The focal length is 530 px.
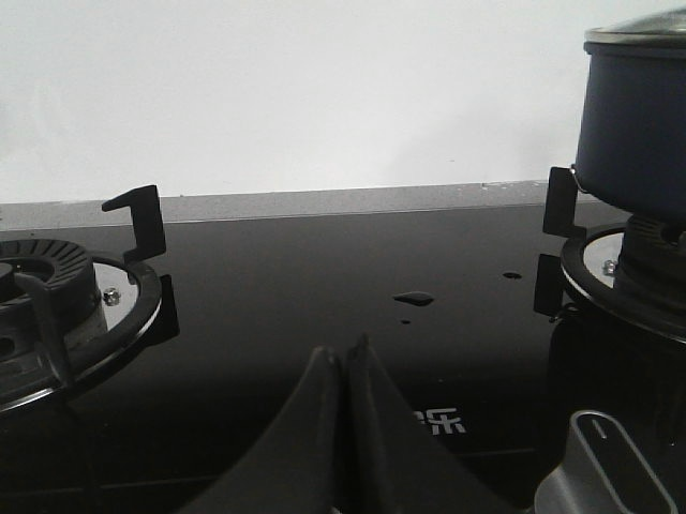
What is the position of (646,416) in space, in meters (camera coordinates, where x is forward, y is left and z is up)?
(0.235, -0.134, -0.080)

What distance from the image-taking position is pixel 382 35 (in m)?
0.500

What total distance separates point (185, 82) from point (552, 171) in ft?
1.098

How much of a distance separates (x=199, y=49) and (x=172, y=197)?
14.8 centimetres

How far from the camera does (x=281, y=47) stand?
1.625ft

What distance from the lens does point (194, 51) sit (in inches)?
19.27

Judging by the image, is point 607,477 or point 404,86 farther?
point 404,86

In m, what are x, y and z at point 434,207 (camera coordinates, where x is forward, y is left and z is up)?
(0.501, -0.086, 0.027)

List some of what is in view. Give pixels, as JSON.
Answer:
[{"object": "glass lid", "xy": [644, 30]}]

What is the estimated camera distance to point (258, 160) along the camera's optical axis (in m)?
0.534

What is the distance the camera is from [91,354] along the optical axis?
0.899ft

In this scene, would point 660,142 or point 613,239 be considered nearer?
point 660,142

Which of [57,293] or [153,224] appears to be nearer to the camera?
[57,293]

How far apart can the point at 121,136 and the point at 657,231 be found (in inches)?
17.97

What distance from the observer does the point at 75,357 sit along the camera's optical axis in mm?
270

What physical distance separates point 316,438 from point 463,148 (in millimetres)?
501

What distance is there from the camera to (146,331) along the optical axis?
30.7 cm

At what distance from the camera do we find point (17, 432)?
23.5cm
